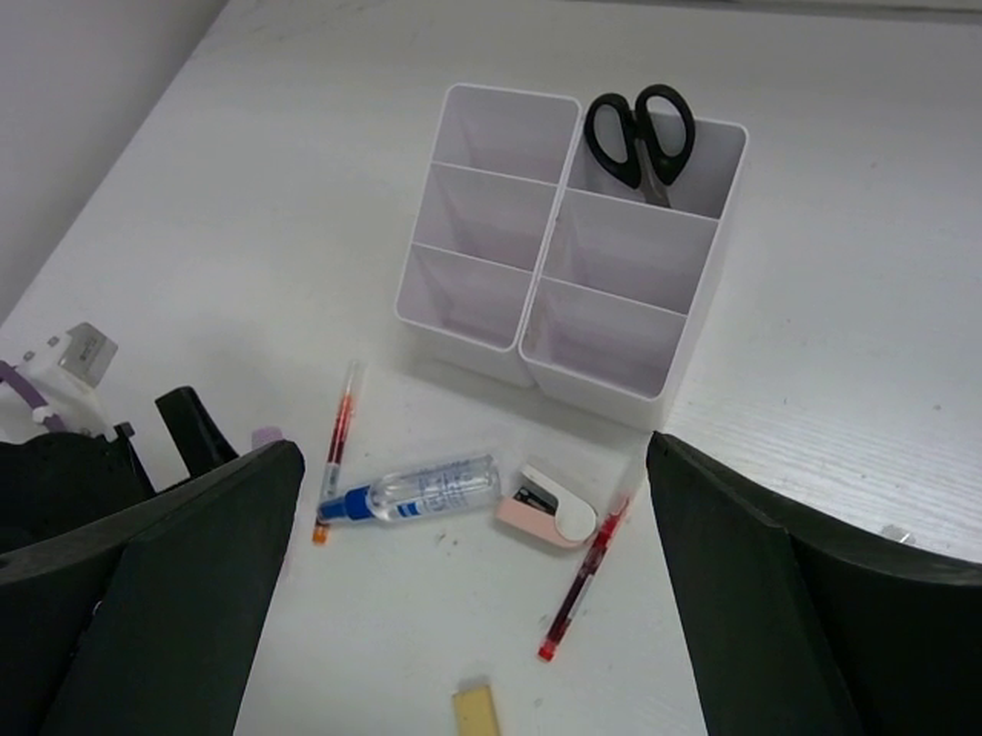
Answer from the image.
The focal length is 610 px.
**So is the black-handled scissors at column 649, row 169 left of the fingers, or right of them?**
right

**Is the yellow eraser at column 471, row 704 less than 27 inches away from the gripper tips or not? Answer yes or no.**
yes

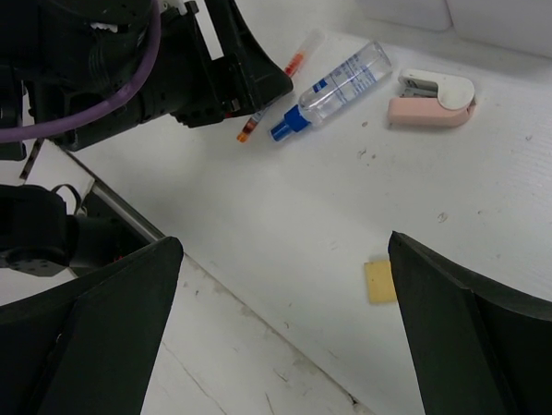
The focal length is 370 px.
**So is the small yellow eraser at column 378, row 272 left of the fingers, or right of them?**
right

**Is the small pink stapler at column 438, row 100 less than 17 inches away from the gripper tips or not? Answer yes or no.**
yes

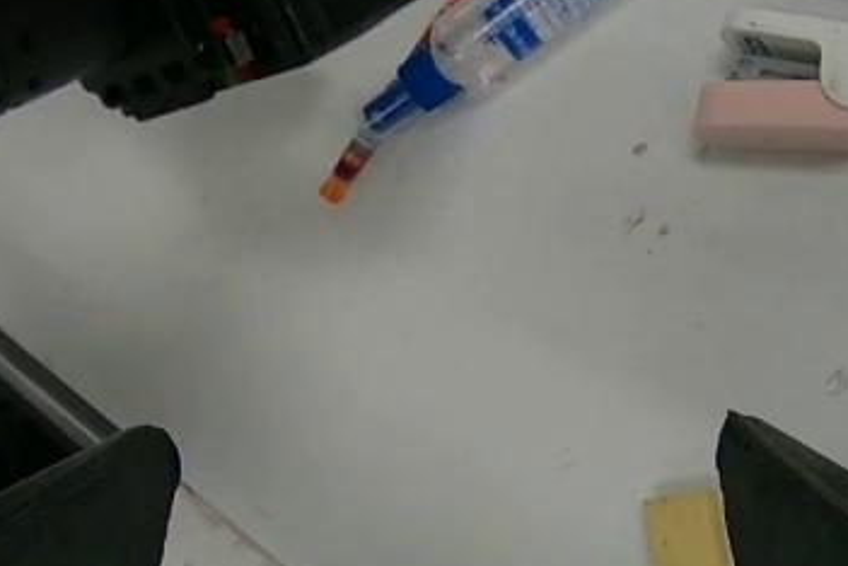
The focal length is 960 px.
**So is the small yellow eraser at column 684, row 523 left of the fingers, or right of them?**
right

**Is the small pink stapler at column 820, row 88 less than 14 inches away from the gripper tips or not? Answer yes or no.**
yes

